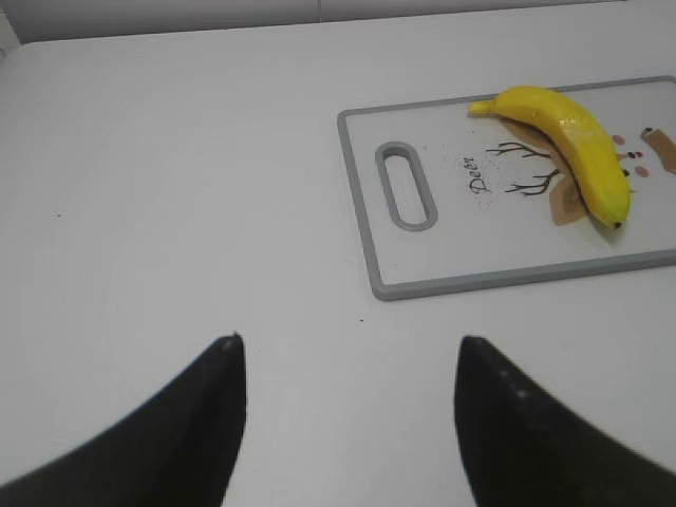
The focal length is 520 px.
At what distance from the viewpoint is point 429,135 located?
0.502m

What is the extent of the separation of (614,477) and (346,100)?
0.517 meters

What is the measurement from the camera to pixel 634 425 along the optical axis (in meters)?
0.332

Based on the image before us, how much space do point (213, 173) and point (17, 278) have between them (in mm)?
181

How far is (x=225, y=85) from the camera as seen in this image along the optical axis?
57.7 cm

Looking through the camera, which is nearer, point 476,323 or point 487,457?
point 487,457

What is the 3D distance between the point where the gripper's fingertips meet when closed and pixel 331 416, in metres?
0.237

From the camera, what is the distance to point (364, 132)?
0.508 metres

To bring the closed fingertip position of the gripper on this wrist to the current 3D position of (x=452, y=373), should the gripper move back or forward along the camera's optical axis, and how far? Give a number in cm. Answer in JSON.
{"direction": "forward", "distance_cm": 23.7}

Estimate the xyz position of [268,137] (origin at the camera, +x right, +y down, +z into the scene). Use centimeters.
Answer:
(-7.3, -10.0, 51.8)

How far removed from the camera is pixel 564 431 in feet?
0.261

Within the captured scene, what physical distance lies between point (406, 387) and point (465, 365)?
0.825ft

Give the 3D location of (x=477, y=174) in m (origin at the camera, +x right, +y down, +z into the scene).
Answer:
(0.123, -0.057, 0.467)

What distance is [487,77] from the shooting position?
1.865 feet

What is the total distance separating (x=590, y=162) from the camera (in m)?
0.431

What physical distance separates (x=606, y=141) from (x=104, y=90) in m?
0.512

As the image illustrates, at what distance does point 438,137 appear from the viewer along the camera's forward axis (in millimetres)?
499

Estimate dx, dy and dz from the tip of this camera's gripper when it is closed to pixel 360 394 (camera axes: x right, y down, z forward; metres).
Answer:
(0.011, 0.073, 0.230)

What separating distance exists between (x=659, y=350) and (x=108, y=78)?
1.950ft

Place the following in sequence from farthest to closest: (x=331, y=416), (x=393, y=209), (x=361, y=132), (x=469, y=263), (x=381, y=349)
1. (x=361, y=132)
2. (x=393, y=209)
3. (x=469, y=263)
4. (x=381, y=349)
5. (x=331, y=416)

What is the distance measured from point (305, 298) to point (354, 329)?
0.046 metres

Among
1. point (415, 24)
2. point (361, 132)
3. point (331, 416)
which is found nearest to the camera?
point (331, 416)

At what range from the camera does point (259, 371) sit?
1.188 feet

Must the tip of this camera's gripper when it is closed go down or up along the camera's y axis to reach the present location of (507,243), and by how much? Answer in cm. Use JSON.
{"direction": "up", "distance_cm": 2.8}

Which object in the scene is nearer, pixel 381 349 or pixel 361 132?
pixel 381 349

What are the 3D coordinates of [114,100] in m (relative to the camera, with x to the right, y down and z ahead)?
(-0.245, -0.148, 0.565)

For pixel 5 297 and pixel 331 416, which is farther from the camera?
pixel 5 297
